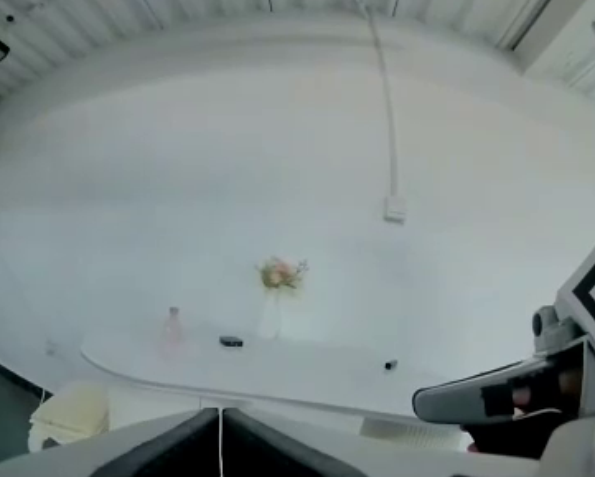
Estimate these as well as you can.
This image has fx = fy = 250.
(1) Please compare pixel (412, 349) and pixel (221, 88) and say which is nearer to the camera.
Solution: pixel (412, 349)
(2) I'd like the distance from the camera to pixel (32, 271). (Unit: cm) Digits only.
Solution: 96.2
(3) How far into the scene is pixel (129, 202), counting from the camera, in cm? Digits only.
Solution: 105.5
